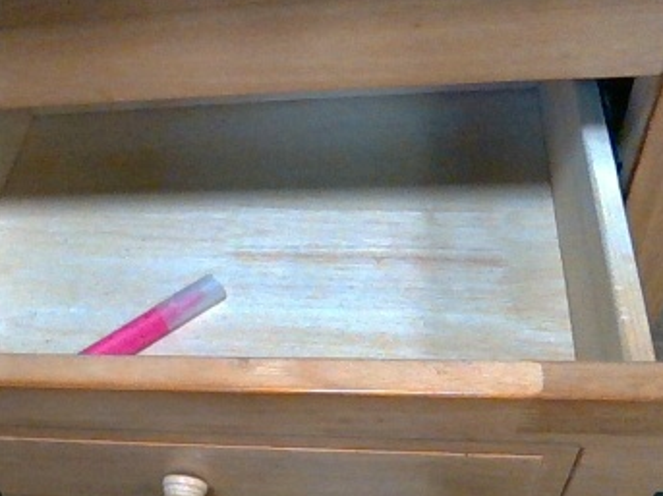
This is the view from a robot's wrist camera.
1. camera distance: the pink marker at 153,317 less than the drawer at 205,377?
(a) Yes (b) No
b
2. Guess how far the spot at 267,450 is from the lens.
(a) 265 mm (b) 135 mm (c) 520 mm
a
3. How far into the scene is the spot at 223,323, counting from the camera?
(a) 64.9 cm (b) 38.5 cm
b
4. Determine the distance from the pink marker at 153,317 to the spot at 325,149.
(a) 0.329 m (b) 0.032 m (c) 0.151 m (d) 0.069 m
c
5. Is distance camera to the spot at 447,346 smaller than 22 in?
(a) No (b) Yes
b
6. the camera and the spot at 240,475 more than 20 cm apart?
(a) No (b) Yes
b
